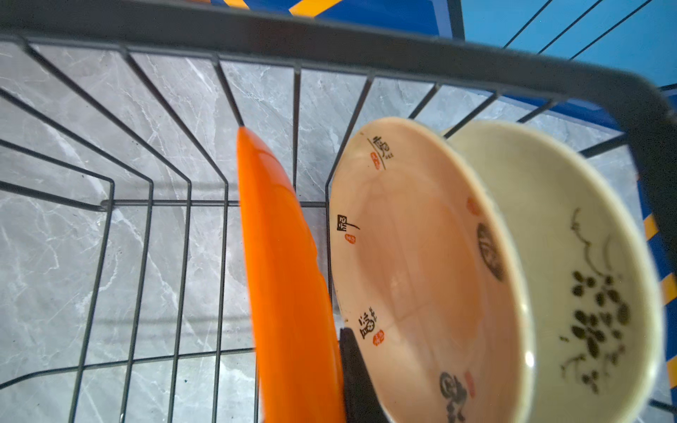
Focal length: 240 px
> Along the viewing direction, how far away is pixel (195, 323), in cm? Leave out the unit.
18.2
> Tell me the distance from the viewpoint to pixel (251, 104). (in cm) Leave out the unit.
22.9
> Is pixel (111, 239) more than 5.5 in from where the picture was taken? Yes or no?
Yes
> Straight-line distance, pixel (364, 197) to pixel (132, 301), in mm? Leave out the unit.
188
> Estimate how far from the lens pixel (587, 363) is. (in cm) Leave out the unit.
8.8
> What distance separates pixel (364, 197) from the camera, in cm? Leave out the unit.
16.2
